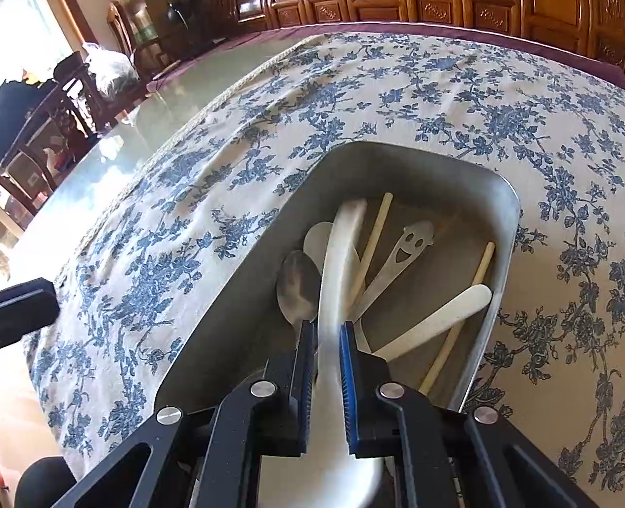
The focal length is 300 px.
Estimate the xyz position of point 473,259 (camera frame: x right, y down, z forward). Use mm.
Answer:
(104, 3, 176)

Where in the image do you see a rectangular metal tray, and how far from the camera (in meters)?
[249, 289], 0.163 meters

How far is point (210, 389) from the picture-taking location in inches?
5.89

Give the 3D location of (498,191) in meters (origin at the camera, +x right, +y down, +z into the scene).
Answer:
(0.106, -0.036, 0.146)

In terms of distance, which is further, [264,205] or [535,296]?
[264,205]

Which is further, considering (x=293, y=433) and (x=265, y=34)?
(x=265, y=34)

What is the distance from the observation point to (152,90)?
1.240 meters

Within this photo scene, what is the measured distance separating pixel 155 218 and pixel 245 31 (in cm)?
159.3

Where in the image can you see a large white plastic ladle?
[332, 422]

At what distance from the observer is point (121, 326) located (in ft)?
0.726

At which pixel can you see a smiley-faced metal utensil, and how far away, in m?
(401, 255), 0.188 m

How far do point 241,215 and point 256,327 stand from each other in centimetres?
11.7

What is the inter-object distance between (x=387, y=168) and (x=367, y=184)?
0.065 feet

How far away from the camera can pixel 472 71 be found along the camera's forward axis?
12.84 inches

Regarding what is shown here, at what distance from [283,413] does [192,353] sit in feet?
0.267

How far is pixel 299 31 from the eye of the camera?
3.440 feet

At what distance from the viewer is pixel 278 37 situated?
1053 millimetres

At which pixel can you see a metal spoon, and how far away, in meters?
(298, 289), 0.180 meters

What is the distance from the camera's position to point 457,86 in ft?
0.998

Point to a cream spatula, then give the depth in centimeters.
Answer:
[436, 319], 14.6 centimeters

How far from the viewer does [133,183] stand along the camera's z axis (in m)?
0.363

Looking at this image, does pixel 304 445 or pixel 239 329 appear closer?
pixel 304 445
